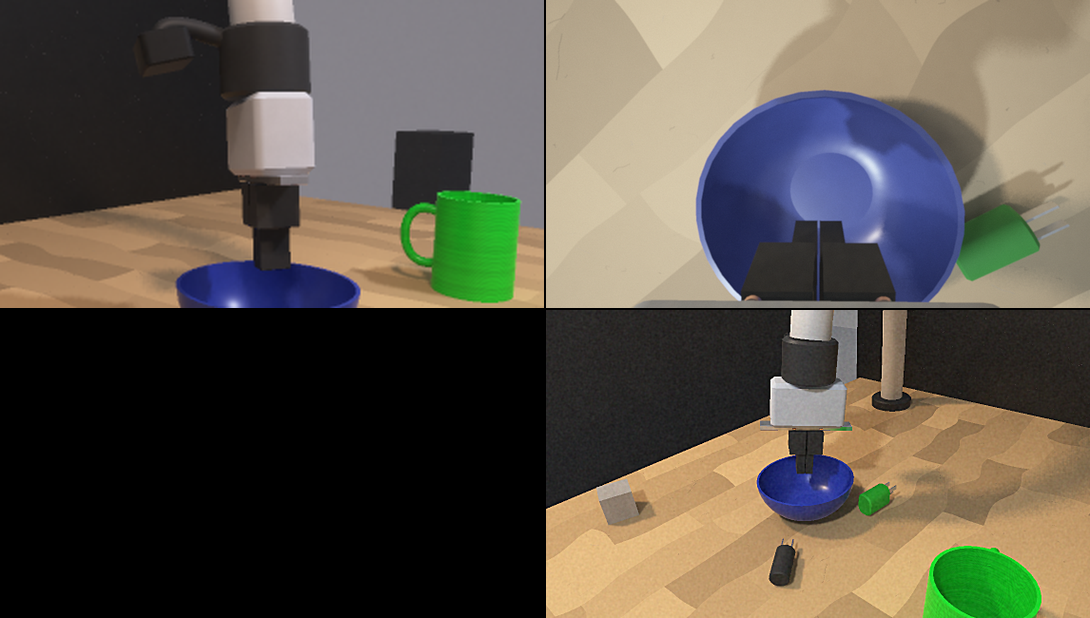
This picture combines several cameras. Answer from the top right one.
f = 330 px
Question: closest to fingertips? the bowl / the plug
Answer: The bowl

